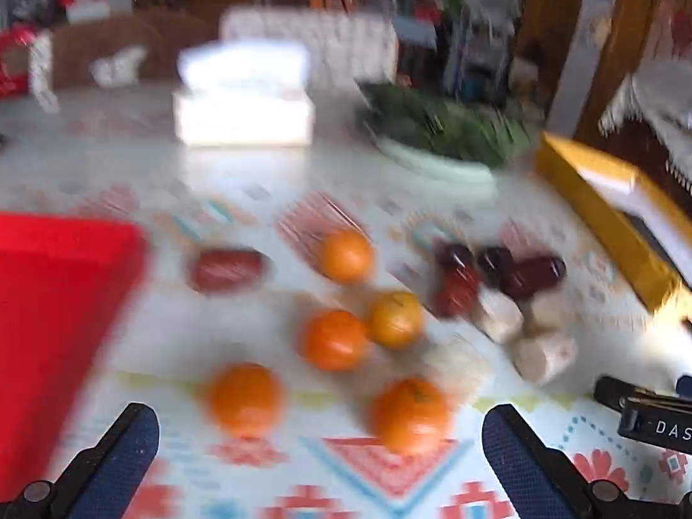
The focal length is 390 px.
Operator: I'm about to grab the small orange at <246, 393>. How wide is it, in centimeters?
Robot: 3.4 centimeters.
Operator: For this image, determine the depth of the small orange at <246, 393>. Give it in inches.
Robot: 6.3 inches.
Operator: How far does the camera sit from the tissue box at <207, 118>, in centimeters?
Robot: 35.9 centimeters.
